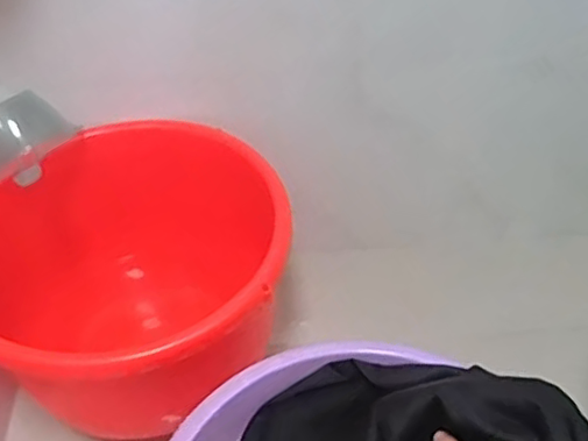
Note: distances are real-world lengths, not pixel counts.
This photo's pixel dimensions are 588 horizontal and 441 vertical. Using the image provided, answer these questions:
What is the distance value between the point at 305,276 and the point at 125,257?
31.6 centimetres

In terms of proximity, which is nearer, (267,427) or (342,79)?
(267,427)

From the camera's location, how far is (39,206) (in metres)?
1.025

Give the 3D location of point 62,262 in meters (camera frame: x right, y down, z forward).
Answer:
(-0.373, 0.068, 1.084)

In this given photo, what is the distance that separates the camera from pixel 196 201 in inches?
40.84

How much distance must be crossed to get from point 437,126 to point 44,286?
2.308 ft

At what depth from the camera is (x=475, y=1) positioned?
1.076 metres

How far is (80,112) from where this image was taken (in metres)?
1.025

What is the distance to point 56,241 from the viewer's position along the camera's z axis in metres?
1.065

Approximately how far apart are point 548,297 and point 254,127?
1.915ft

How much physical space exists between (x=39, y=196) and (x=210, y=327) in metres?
0.411

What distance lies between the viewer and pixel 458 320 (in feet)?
3.940

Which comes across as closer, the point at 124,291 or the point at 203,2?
the point at 203,2

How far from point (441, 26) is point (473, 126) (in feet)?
0.600

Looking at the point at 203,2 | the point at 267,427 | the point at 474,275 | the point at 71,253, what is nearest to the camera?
the point at 267,427

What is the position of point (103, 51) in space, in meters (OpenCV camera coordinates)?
(-0.283, -0.250, 0.995)

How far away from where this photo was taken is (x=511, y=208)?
120.1cm

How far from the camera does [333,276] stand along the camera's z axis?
1206 mm

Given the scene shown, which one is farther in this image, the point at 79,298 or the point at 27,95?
the point at 79,298

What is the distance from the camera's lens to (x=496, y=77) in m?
1.138

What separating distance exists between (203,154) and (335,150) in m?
0.231

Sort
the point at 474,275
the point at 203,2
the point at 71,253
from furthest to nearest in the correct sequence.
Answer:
the point at 474,275
the point at 71,253
the point at 203,2

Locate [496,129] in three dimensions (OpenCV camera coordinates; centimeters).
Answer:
(34.4, -15.4, 117.2)
